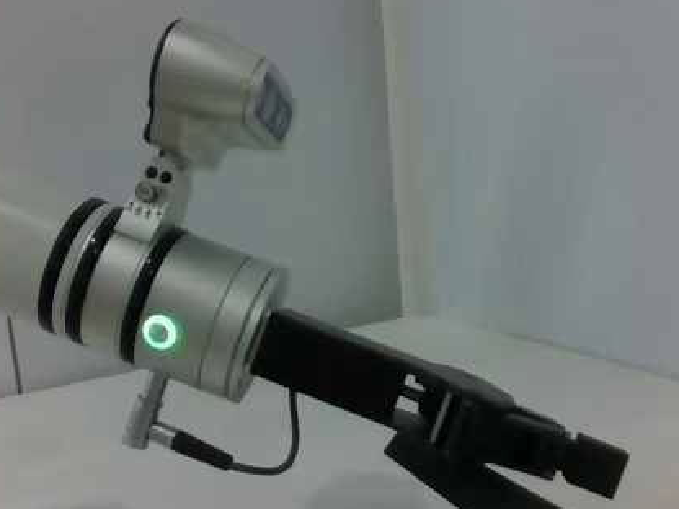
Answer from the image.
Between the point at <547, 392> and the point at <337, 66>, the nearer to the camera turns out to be the point at <547, 392>.
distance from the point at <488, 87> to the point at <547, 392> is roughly 26.3 centimetres
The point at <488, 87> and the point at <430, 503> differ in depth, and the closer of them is the point at <430, 503>.
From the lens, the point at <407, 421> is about 36.0 centimetres away.
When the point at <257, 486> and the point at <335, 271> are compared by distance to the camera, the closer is the point at <257, 486>.
